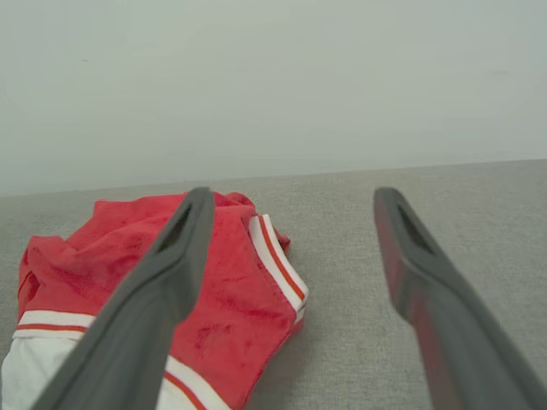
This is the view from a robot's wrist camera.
When point column 107, row 192 and point column 190, row 284 are compared by distance to the camera, the closer is point column 190, row 284.
The distance between the lens and point column 90, row 262 is 25.3 cm.
Depth comparison of point column 118, row 195 and point column 530, row 289: the farther is point column 118, row 195.
The real-world distance between point column 107, row 192 and point column 473, row 27 is approximately 57.4 cm.
Depth-wise, of point column 118, row 211 and point column 473, row 27, the nearer is point column 118, row 211.
